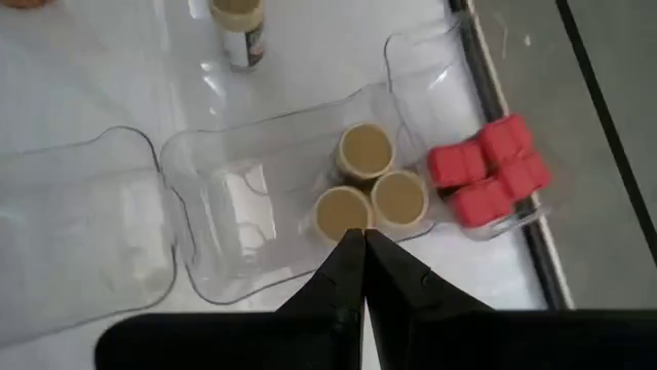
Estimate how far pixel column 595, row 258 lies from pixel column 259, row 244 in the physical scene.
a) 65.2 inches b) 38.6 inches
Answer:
a
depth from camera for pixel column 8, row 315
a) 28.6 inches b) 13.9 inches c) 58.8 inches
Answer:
b
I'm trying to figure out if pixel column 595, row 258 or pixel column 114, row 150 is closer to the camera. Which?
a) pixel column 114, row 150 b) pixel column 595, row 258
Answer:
a
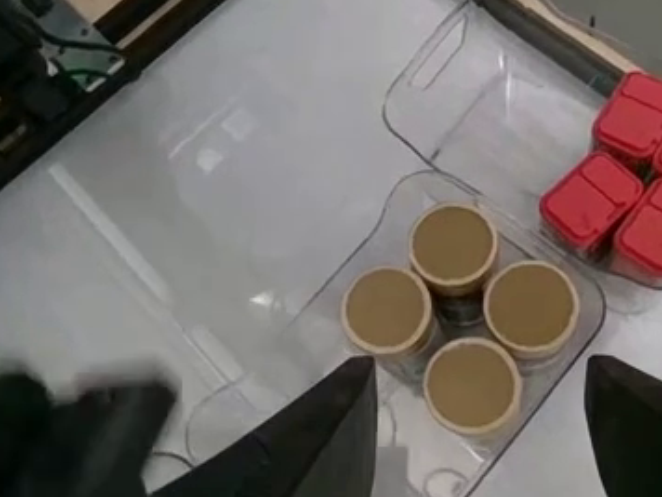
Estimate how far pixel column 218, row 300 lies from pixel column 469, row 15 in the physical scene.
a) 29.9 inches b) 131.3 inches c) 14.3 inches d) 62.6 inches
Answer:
c
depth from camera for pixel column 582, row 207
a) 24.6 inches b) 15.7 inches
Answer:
b
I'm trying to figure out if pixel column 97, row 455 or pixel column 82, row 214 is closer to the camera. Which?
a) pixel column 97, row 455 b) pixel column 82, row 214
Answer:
a
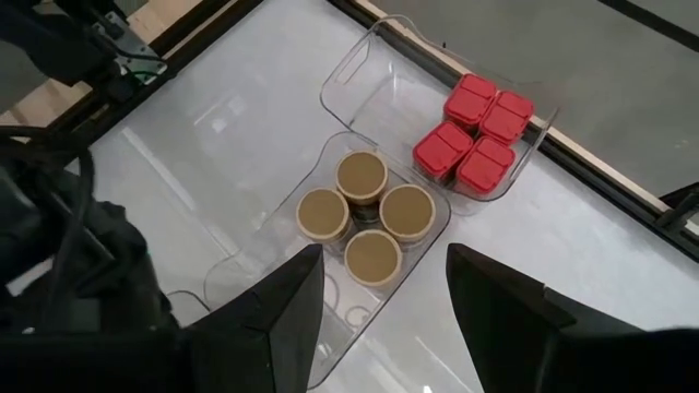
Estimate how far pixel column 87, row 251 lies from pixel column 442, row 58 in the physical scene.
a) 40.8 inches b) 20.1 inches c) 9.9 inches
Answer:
b
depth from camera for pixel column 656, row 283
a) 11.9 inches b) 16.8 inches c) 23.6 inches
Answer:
b
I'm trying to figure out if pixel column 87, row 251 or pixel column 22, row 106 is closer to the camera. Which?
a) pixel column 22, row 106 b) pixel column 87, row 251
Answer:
b
